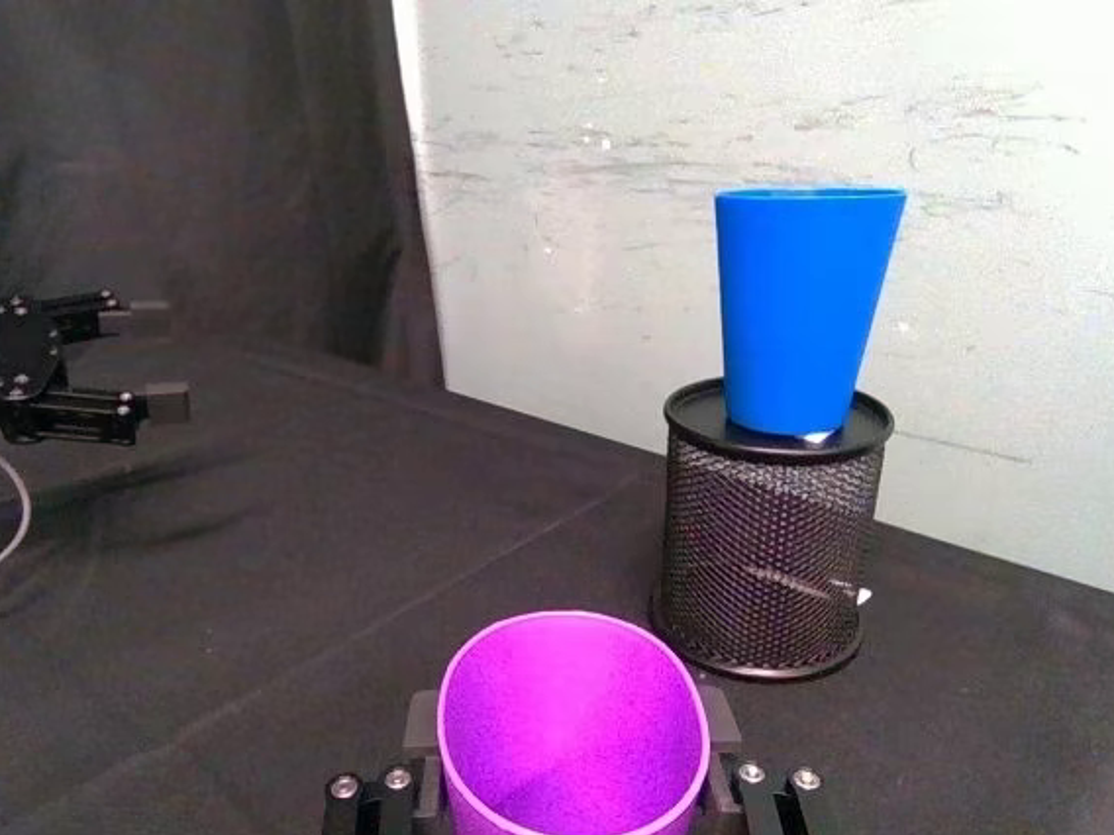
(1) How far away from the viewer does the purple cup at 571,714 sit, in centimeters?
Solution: About 17.1 cm from the camera.
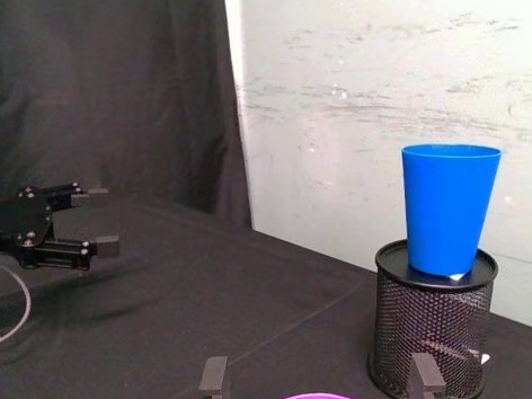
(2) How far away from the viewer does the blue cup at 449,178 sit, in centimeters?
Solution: About 27.4 cm from the camera.
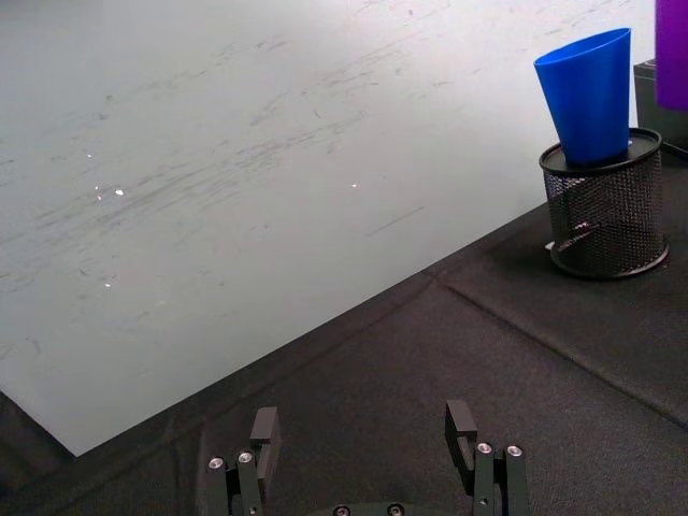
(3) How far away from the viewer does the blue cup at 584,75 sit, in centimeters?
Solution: About 29.3 cm from the camera.
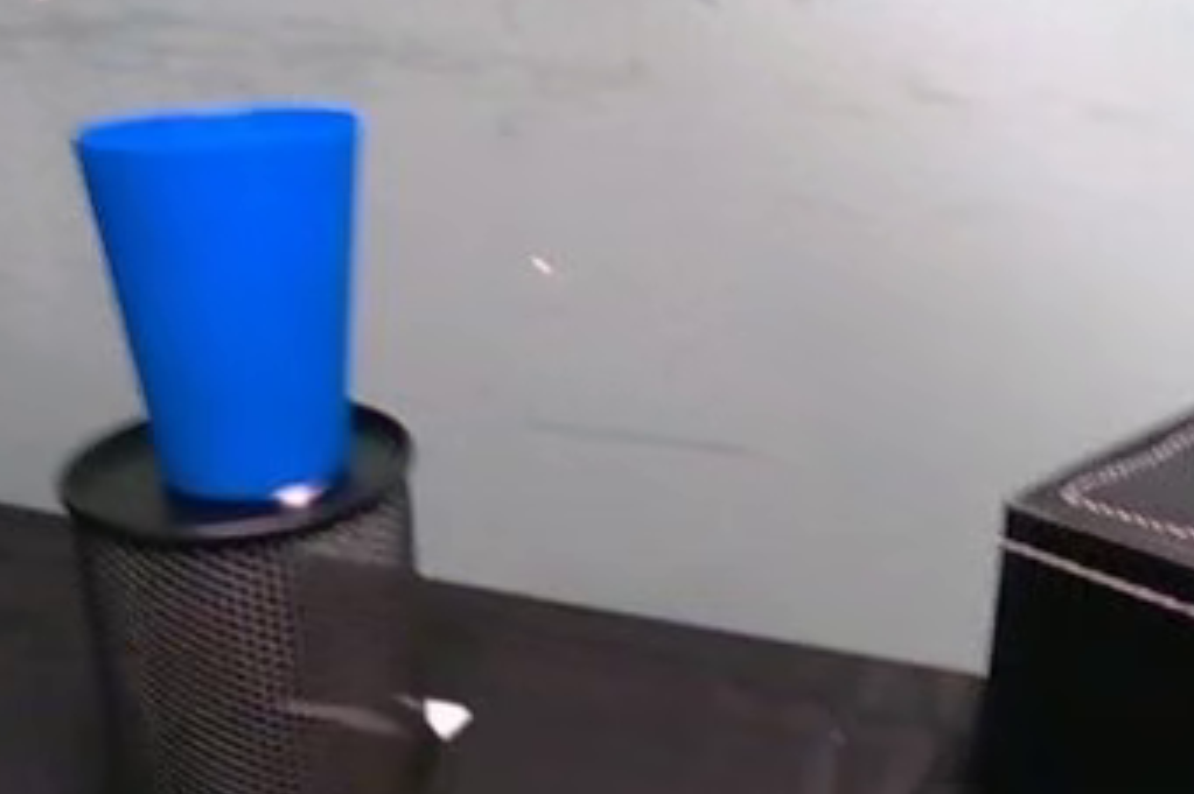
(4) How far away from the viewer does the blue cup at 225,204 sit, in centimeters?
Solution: About 28.5 cm from the camera.
